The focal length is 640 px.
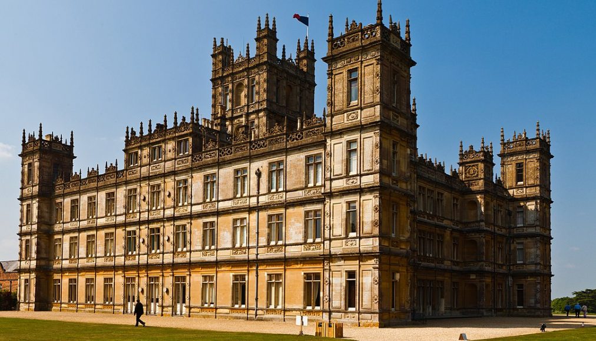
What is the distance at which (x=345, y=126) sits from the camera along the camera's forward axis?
3775 centimetres

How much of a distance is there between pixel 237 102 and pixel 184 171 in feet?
46.2

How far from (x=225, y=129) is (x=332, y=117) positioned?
14494 mm

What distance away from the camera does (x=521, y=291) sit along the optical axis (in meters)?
58.6

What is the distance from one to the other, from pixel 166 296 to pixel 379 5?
87.1 ft

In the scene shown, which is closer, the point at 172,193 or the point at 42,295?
the point at 172,193

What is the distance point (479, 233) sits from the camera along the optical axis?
179ft

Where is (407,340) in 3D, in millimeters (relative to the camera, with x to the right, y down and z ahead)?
(4606, 7188, 27016)

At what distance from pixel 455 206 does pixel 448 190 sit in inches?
93.3

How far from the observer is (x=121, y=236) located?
53.2 metres

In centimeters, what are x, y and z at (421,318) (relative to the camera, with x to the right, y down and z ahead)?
(854, 1020, 4412)

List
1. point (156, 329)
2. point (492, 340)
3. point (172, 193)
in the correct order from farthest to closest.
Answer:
point (172, 193)
point (156, 329)
point (492, 340)

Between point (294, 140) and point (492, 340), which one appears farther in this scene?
point (294, 140)

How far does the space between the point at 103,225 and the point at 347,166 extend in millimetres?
26725

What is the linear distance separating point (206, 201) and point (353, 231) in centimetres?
1395

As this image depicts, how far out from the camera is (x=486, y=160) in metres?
55.6

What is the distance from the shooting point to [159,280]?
161 ft

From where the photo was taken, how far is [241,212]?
44094 millimetres

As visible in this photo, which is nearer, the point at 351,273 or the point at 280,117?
the point at 351,273

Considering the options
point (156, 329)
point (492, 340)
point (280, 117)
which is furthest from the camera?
point (280, 117)

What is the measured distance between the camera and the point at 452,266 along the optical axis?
5303 centimetres

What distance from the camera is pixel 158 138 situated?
167 ft

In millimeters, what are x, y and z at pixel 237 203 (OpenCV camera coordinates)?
(-4192, 2270, 44500)
